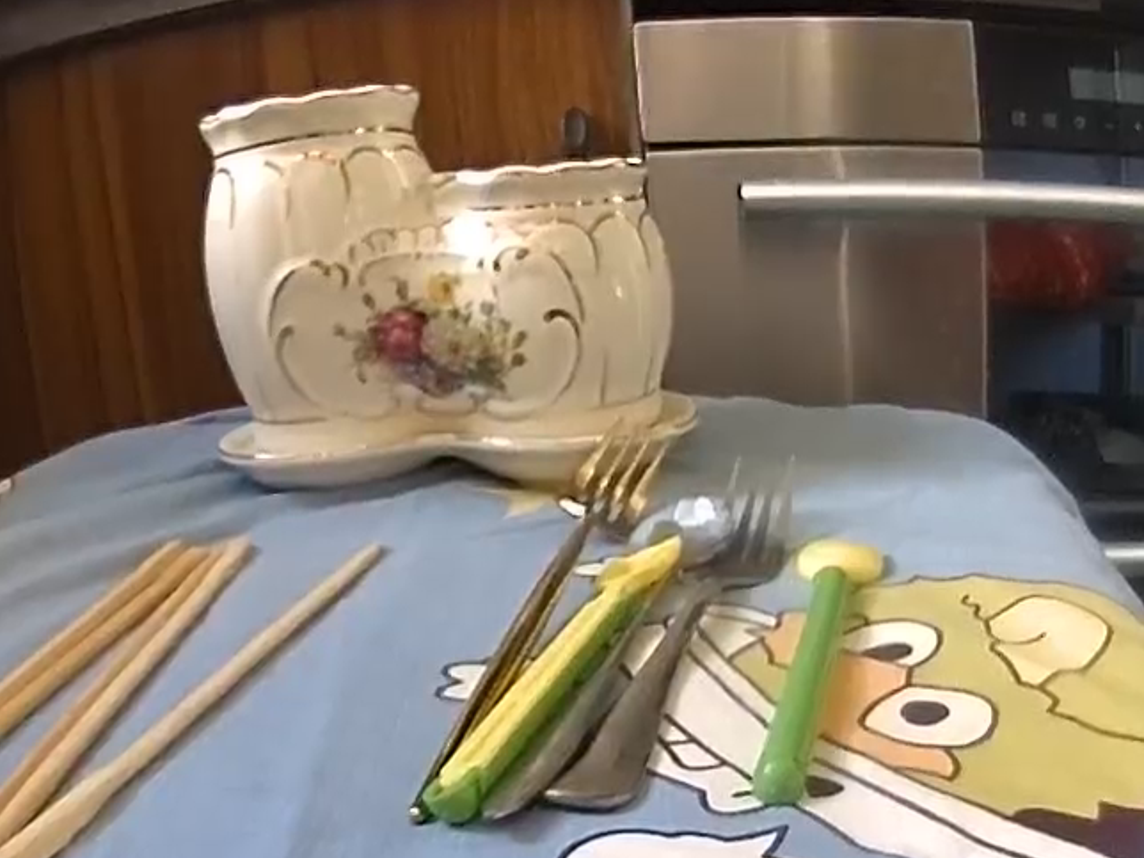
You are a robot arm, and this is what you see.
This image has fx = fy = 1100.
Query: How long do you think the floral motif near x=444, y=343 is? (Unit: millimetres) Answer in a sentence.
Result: The estimate for the length of the floral motif near x=444, y=343 is 67 mm.
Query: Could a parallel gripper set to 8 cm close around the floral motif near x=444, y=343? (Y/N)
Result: Y
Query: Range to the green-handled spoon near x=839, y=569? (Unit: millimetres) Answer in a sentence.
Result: The camera is separated from the green-handled spoon near x=839, y=569 by 284 mm.
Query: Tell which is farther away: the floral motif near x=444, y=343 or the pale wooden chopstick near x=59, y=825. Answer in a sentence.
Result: Of the pair the floral motif near x=444, y=343 and the pale wooden chopstick near x=59, y=825, the one farther out is the floral motif.
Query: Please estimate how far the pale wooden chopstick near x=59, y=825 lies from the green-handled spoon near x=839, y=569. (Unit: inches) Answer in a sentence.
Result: The segment joining the pale wooden chopstick near x=59, y=825 and the green-handled spoon near x=839, y=569 has a length of 8.1 in.
